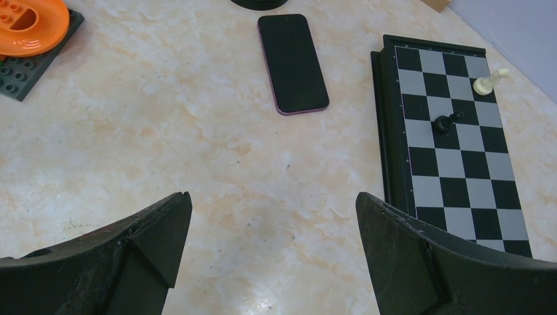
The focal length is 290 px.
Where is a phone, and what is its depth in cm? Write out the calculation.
Location: (292, 62)
Edge pixels: (267, 69), (317, 57)
Size in pixels = sqrt((317 - 267)**2 + (69 - 57)**2) = 51 px
Actual size ~ 7.2 cm
Depth = focal length * actual size / size in pixels = 290 * 7.2 / 51 = 40.9 cm
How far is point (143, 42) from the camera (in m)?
0.357
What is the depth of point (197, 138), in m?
0.334
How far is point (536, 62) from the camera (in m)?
0.437
